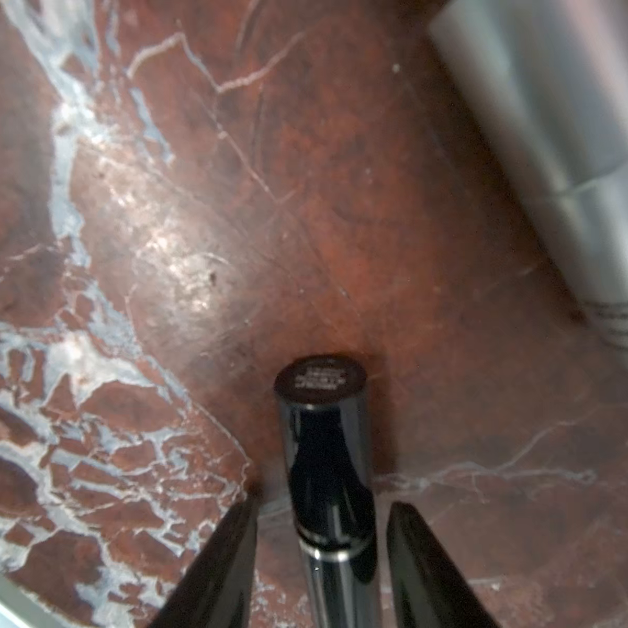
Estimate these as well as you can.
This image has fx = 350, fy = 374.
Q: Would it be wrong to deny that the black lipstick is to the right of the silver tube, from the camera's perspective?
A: no
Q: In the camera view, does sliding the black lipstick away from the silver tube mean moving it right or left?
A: left
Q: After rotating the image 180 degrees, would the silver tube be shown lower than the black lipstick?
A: yes
